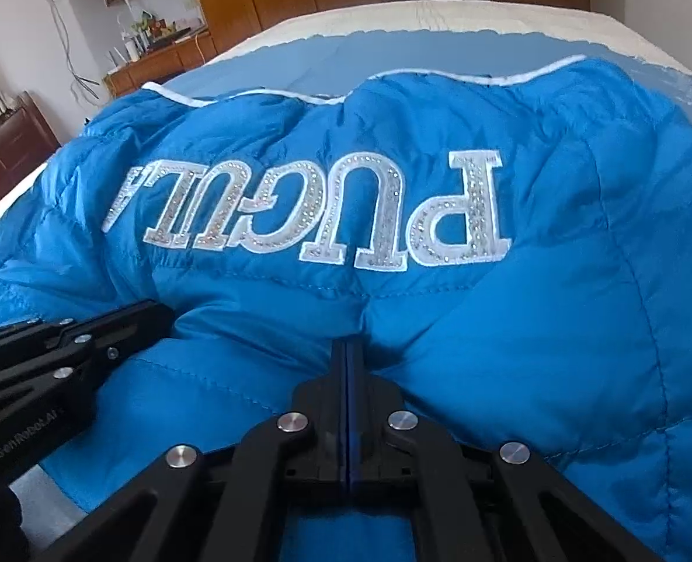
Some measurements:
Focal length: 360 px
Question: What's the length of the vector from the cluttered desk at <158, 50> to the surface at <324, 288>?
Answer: 266.6 centimetres

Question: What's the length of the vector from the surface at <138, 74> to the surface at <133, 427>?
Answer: 282.5 centimetres

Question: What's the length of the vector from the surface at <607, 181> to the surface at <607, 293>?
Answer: 4.7 centimetres

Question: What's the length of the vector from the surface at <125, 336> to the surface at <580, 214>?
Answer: 17.3 centimetres

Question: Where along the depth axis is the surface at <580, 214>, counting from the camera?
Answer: 10.6 centimetres

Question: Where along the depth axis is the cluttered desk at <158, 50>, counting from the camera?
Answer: 186.2 centimetres

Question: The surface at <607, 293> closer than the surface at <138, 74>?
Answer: yes

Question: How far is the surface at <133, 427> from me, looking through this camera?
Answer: 8.6 centimetres

